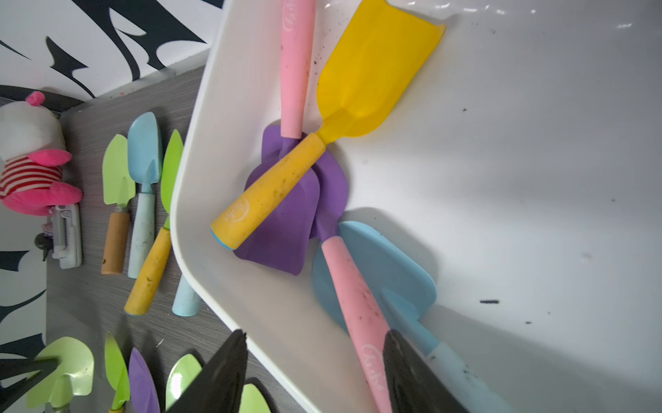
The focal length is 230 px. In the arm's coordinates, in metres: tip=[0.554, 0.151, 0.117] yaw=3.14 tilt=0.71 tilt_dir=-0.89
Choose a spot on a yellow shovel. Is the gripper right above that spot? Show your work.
Yellow shovel: pixel (387, 43)
Where the gripper would land: (360, 303)
Error right in the picture ~ 0.016 m
Error up in the picture ~ 0.154 m
Picture right, in the arm's axes = (cos(yaw), sin(yaw)) = (cos(3.14), sin(3.14)) = (-1.000, 0.002)
Picture up, in the arm's axes = (-sin(yaw), cos(yaw)) = (-0.002, -1.000)
Move = error right * picture right + error up * picture up = 0.016 * (-1.000, 0.002) + 0.154 * (-0.002, -1.000) = (-0.016, -0.154) m
New position = tip + move = (0.554, 0.151) + (-0.016, -0.154) = (0.538, -0.003) m
Length of the move = sqrt((-0.016)**2 + (-0.154)**2) = 0.155 m
Lined up (within 0.02 m)? 0.155 >= 0.02, so no
